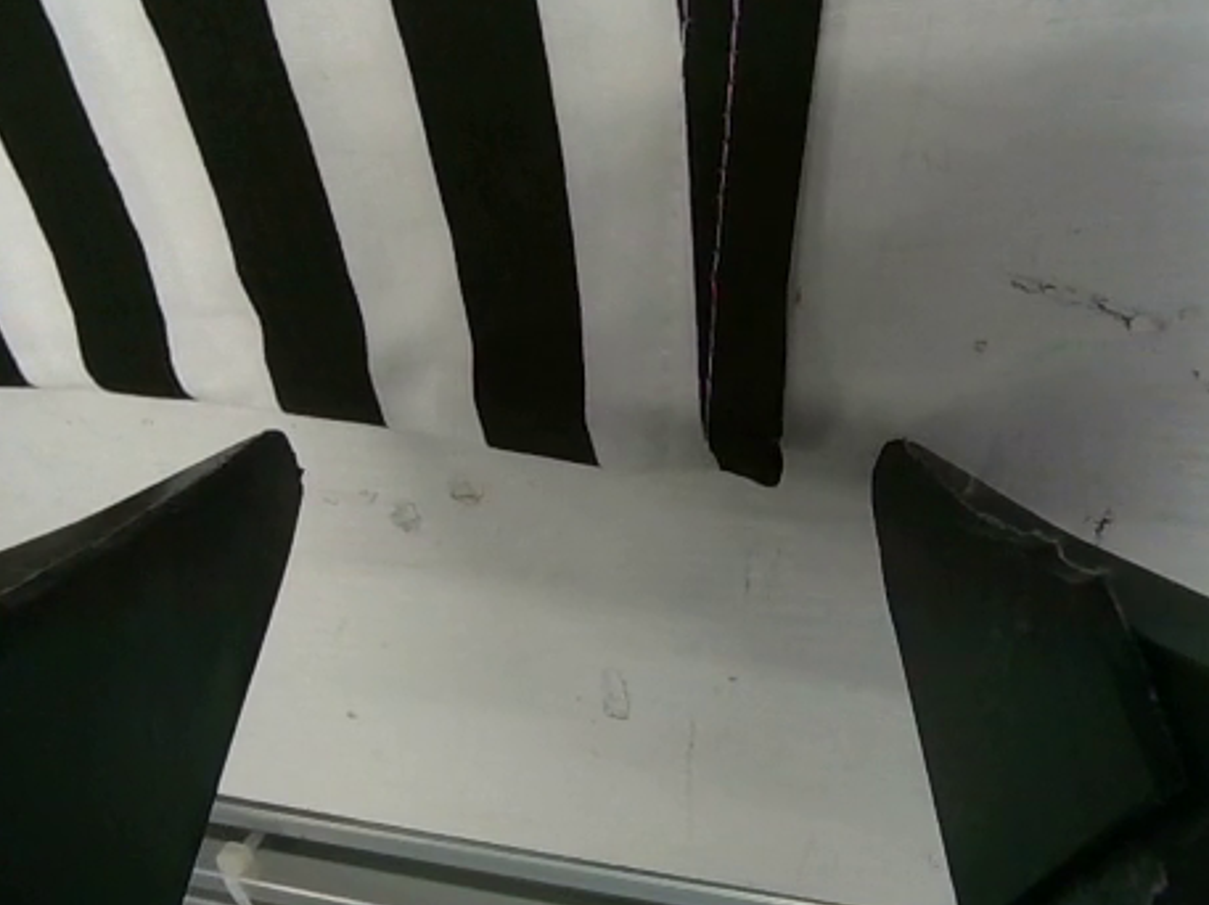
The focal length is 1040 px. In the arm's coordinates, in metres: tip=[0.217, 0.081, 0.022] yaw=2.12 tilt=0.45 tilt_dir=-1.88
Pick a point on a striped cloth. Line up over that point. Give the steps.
Striped cloth: at (337, 59)
Where the gripper would land: (613, 416)
Gap right in the picture ≈ -0.038 m
Gap up in the picture ≈ 0.053 m
Picture right, in the arm's axes = (cos(yaw), sin(yaw)) = (cos(2.12), sin(2.12)) = (-0.522, 0.853)
Picture up, in the arm's axes = (-sin(yaw), cos(yaw)) = (-0.853, -0.522)
Move = gap right · picture right + gap up · picture up = -0.038 · (-0.522, 0.853) + 0.053 · (-0.853, -0.522) = (-0.025, -0.060) m
Goal = tip + move = (0.217, 0.081) + (-0.025, -0.060) = (0.192, 0.021) m
Length of the move = √((-0.025)² + (-0.060)²) = 0.065 m
Lined up before the move (within 0.02 m)? 0.065 ≥ 0.02, so no
